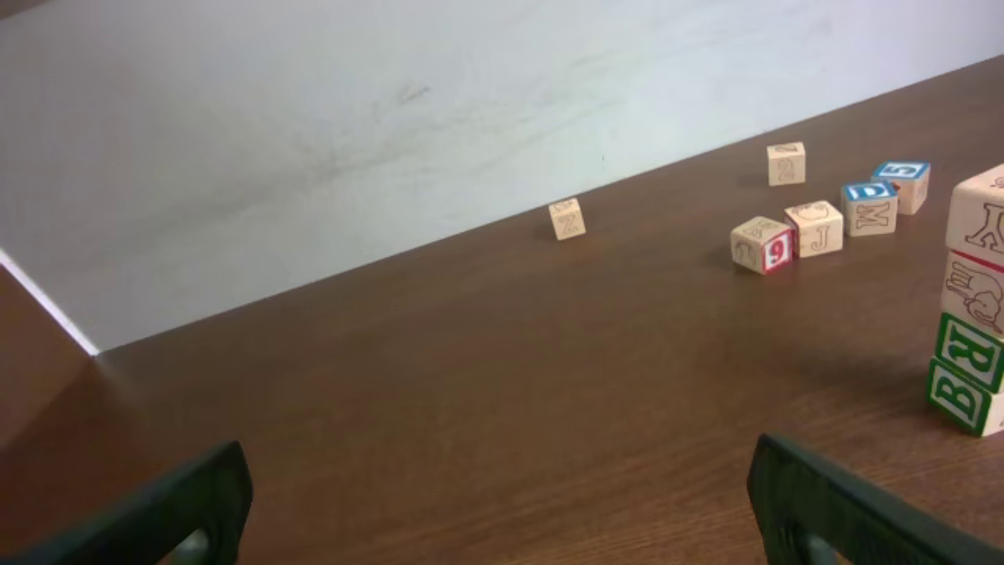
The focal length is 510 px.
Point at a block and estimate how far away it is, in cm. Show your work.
Position in the image: (813, 218)
Opposite edges: (811, 202), (822, 253)
Size in pixels = sqrt((822 - 811)^2 + (253 - 202)^2) = 52 px
Physical size: about 3.9 cm
Depth = focal length * physical size / size in pixels = 510 * 3.9 / 52 = 38.2 cm
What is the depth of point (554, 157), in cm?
60.3
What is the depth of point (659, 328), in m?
0.362
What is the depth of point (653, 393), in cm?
31.5
